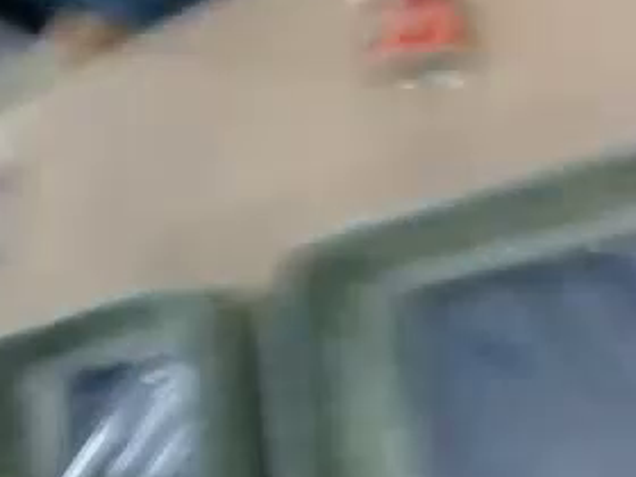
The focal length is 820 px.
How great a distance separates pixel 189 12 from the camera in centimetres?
77.4

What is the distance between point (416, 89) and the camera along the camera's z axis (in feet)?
1.945

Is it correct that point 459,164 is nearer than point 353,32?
Yes

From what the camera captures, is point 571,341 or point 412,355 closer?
point 571,341

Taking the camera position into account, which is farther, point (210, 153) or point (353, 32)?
point (210, 153)

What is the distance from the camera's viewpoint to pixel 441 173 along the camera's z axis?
56.7cm

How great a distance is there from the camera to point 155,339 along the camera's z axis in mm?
660

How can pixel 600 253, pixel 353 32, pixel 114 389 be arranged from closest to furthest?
1. pixel 600 253
2. pixel 353 32
3. pixel 114 389

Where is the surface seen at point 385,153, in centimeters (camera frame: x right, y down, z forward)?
(4.9, -6.2, 59.9)

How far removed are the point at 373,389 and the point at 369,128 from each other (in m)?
0.197

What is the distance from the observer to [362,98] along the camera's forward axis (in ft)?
2.039

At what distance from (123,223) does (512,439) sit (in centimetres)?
42.6

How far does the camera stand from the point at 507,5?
0.562 meters

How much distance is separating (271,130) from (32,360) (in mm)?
303

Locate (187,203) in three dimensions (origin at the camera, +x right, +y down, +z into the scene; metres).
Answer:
(-0.112, -0.031, 0.712)

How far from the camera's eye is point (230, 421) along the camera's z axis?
55.6 centimetres

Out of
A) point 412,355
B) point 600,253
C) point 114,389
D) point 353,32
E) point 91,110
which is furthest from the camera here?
point 91,110

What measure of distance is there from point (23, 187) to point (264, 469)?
472mm

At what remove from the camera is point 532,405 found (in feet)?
1.589

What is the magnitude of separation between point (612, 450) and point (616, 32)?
0.261m

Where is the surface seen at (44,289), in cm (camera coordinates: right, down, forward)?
(-27.9, 4.9, 81.4)

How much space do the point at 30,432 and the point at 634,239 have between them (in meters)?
0.554

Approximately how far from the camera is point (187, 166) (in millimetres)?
722
